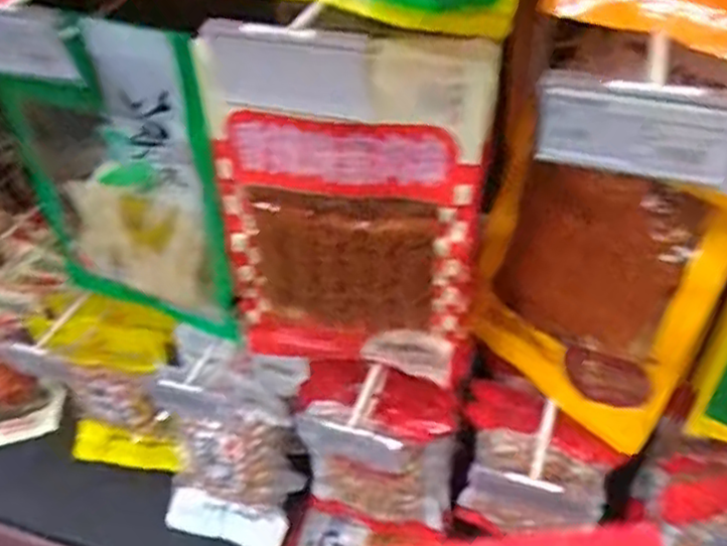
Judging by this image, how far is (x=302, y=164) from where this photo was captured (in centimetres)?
43.1

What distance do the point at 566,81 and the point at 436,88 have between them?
0.109 meters

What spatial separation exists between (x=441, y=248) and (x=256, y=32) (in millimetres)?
189

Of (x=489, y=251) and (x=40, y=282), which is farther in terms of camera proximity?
(x=40, y=282)

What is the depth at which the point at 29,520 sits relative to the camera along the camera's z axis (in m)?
0.889

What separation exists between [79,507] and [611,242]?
2.305ft

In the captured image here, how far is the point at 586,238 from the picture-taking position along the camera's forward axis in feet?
1.589

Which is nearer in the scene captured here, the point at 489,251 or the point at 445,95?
the point at 445,95

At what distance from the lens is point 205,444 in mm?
669

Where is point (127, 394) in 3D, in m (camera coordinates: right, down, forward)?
(-0.239, 0.123, 0.734)

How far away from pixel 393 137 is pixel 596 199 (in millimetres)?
145

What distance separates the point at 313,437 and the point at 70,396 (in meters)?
0.335

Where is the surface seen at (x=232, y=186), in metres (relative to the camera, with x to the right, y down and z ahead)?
(-0.084, -0.055, 0.465)

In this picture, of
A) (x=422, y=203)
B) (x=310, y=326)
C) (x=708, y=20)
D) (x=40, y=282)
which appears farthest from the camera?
(x=40, y=282)

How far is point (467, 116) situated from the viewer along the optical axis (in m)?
0.394

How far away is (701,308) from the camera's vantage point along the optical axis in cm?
44.2

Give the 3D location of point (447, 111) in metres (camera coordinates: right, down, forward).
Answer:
(0.046, -0.089, 0.397)

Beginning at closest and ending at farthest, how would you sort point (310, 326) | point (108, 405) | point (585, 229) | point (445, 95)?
point (445, 95), point (585, 229), point (310, 326), point (108, 405)

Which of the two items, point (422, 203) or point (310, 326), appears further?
point (310, 326)

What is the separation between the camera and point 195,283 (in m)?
0.562

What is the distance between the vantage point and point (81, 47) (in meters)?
0.428

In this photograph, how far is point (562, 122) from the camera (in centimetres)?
30.9

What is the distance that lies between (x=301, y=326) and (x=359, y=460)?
174 mm
